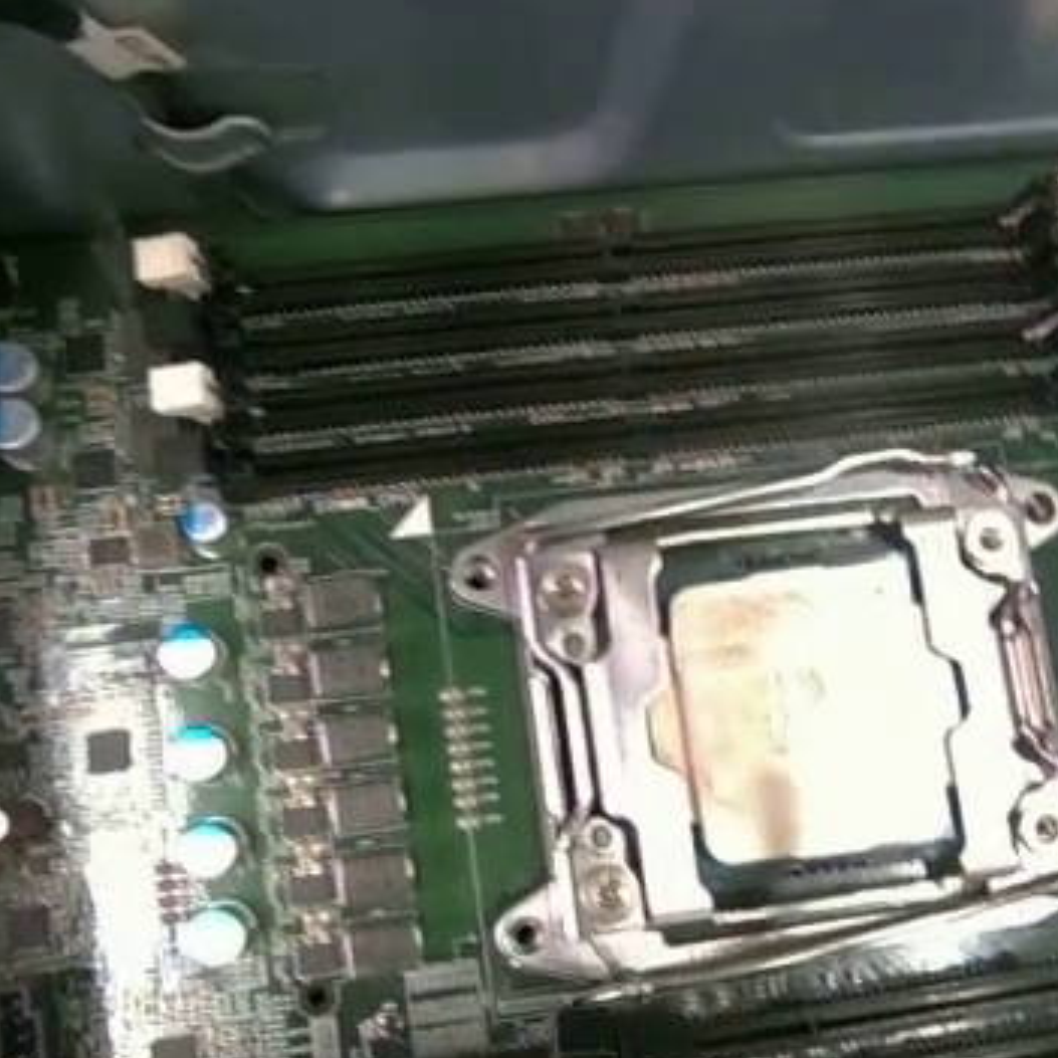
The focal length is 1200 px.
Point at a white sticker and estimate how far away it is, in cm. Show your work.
Position in the image: (122, 52)
Endpoints: (75, 40), (183, 69)
Span in the image = √((183 − 75)² + (69 − 40)²) = 112 px
True span ≈ 1.3 cm
Distance = focal length × true span ÷ span in the image = 1200 × 1.3 ÷ 112 = 13.9 cm
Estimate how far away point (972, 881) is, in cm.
18.5
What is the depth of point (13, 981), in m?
0.174
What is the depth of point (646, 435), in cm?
19.2
